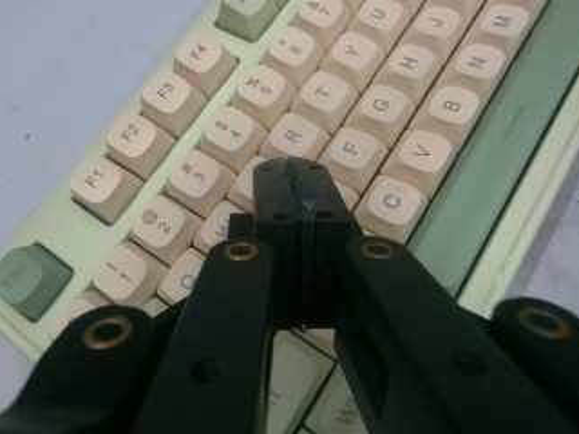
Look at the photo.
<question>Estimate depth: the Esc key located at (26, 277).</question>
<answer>~11.9 cm.</answer>
